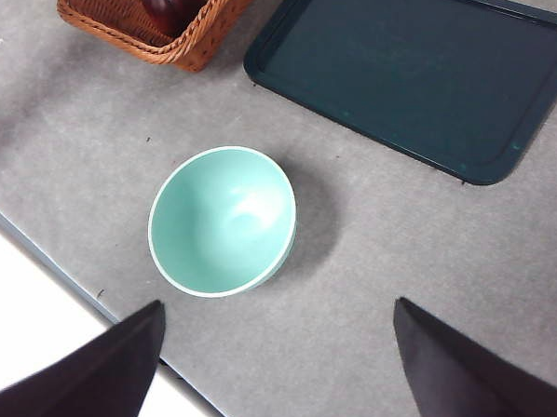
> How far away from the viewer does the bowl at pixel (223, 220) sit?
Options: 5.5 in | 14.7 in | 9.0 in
14.7 in
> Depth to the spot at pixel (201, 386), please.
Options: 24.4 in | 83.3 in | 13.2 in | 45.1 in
13.2 in
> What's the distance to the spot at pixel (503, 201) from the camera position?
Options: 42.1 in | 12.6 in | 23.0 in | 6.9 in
12.6 in
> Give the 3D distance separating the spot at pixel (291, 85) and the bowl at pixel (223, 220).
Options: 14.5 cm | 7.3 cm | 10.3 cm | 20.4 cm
14.5 cm
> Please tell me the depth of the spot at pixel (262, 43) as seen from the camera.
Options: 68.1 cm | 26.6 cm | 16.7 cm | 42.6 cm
42.6 cm
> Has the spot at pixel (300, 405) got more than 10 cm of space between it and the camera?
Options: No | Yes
Yes
